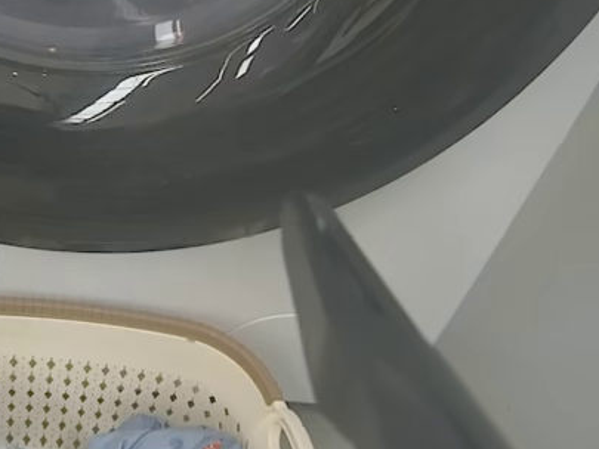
Point (40, 318) sits 45.6 centimeters from the camera.
Comparing how far point (373, 303) and point (586, 71) are from the camera, the farther is point (586, 71).
When point (475, 67) and point (598, 201) are compared by camera distance, the farther is point (598, 201).
Point (598, 201) lies at a distance from point (475, 67) of about 65.5 centimeters.
As far as I can tell, point (416, 398) is 8.1 centimeters from the camera.
